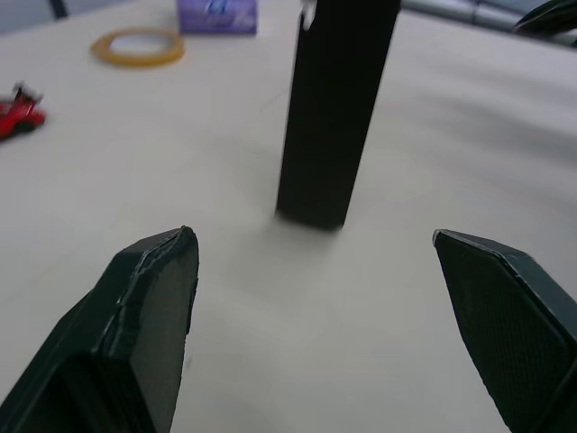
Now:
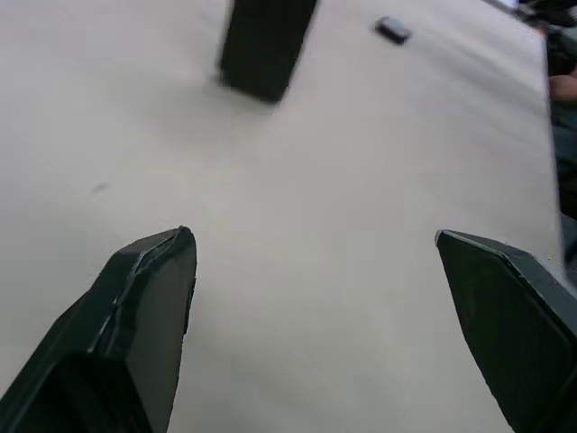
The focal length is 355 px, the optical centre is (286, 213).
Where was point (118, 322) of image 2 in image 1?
on the gripper
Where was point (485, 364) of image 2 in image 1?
on the gripper
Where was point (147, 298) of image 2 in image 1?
on the gripper
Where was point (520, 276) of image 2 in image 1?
on the gripper
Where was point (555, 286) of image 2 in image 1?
on the gripper
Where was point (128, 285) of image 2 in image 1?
on the gripper
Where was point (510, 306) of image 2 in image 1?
on the gripper
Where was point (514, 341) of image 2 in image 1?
on the gripper
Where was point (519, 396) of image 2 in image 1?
on the gripper
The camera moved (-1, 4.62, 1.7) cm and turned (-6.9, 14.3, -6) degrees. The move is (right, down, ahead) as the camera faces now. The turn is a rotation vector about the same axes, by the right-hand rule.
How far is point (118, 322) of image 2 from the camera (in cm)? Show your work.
Match in image 1: it moves with the camera, so can't triangulate
Depth ≈ 5.8 cm
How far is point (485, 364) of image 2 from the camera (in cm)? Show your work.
Match in image 1: it moves with the camera, so can't triangulate
Depth ≈ 7.7 cm
